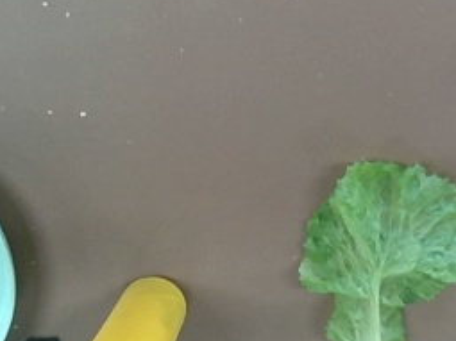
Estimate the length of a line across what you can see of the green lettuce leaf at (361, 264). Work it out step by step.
True size ~ 9.4 cm
Edges: (306, 234), (423, 299)
Size in the image = sqrt((423 - 306)**2 + (299 - 234)**2) = 134 px
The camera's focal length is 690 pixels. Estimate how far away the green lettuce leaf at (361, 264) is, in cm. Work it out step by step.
Distance = focal length * true size / size in the image = 690 * 9.4 / 134 = 48.4 cm
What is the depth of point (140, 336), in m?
0.41
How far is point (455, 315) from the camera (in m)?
0.49
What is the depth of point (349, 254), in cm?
47.4
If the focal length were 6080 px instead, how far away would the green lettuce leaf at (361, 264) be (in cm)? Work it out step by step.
Distance = focal length * true size / size in the image = 6080 * 9.4 / 134 = 426.5 cm
